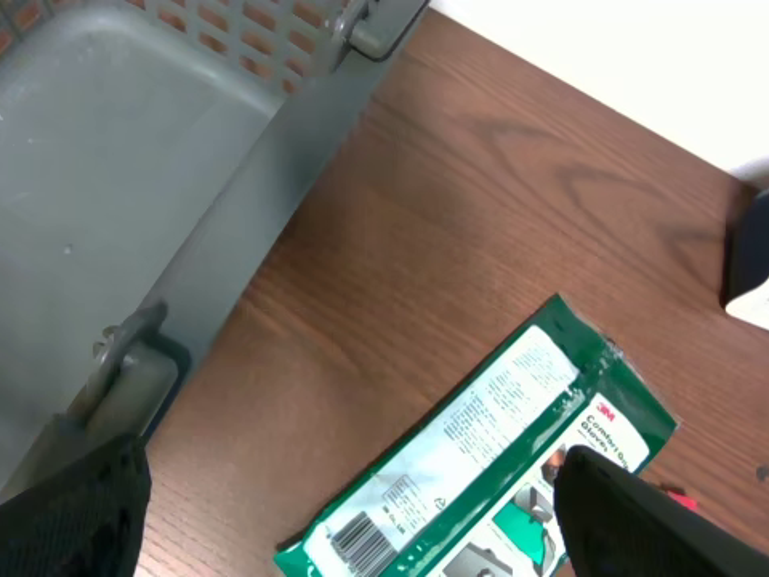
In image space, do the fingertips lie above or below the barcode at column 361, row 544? Above
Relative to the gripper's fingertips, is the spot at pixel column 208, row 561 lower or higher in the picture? Lower
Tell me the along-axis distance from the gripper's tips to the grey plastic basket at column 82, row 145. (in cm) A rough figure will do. 32 cm
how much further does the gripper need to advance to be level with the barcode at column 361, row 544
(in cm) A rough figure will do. 16 cm
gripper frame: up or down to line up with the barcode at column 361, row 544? Down
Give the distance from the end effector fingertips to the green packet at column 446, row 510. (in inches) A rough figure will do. 12 in
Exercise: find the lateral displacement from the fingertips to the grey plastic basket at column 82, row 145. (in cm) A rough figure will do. Left by 19 cm
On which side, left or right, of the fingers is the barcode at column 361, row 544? Right
